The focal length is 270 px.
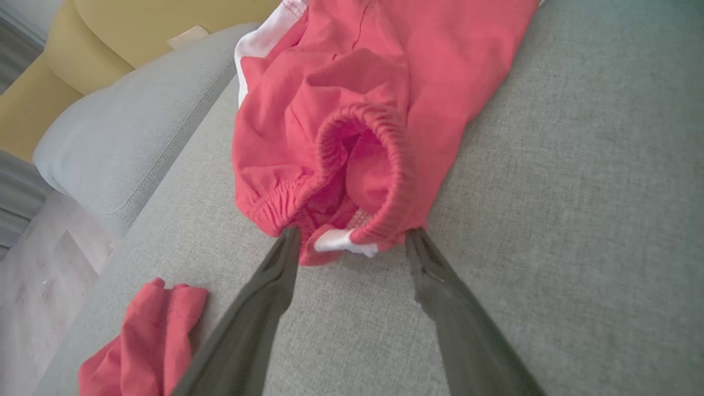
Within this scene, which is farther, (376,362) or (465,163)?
(465,163)

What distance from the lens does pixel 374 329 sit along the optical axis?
0.12m

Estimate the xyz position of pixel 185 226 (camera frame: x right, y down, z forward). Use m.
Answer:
(-0.136, 0.014, 0.217)

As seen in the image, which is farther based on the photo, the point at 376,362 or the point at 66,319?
the point at 66,319

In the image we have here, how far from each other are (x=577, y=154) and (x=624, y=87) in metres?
0.05

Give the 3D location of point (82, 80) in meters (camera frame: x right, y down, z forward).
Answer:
(-1.678, -0.806, 1.576)

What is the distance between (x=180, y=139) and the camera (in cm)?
49.6

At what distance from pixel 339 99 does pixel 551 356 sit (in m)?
0.13

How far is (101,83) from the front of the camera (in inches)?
57.43

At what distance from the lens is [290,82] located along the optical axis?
0.14 meters

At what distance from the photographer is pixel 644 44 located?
13.8 centimetres

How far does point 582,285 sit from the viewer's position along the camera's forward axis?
0.10 meters

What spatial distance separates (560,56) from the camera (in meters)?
0.15

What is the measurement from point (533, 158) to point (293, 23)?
0.22 metres

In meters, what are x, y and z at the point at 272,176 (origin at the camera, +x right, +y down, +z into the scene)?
(-0.038, -0.016, 0.127)

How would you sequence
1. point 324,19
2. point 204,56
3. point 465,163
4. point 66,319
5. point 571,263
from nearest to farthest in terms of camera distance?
1. point 571,263
2. point 465,163
3. point 324,19
4. point 204,56
5. point 66,319

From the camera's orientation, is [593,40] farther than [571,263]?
Yes

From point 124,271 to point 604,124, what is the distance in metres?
0.37

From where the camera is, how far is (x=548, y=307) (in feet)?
0.34

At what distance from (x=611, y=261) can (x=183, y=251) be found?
0.25 meters

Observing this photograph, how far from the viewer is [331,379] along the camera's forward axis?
0.12 meters

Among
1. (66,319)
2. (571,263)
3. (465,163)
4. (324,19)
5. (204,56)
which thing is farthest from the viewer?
(66,319)

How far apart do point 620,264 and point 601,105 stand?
82 millimetres
